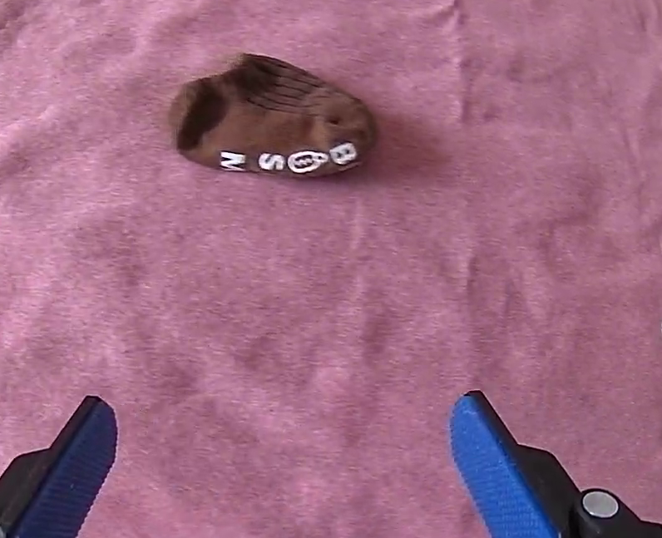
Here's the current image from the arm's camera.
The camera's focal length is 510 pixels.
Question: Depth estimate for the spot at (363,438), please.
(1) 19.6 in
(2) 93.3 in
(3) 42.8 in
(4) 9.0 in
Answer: 4

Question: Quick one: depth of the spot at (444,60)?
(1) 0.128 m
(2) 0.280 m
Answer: 2

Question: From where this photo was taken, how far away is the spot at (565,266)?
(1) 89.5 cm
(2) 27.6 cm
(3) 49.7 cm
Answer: 2

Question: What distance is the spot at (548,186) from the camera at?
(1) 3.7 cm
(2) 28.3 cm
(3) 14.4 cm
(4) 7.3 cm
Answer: 2

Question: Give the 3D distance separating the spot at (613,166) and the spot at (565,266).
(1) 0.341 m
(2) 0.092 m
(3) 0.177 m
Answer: 2

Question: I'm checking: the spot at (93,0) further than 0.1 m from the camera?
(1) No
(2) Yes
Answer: 2

